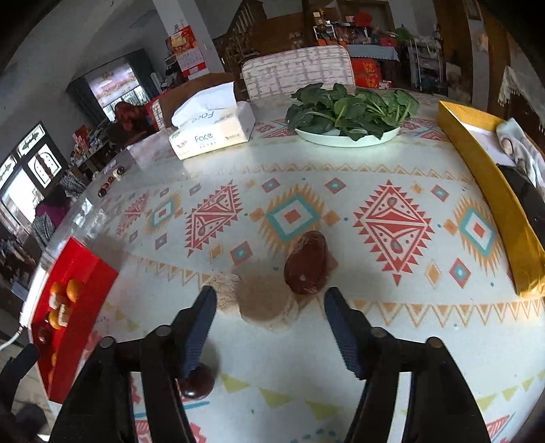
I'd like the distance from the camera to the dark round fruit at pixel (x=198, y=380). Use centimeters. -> Depth: 9.9 cm.
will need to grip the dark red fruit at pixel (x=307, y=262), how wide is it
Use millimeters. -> Around 28 mm across.
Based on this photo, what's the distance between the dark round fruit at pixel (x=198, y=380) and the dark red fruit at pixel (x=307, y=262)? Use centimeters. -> Best guess: 10.0 cm.
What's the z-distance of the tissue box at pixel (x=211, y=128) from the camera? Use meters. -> It's about 0.289 m away.
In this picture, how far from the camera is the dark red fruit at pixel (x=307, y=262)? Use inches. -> Around 4.9 in.
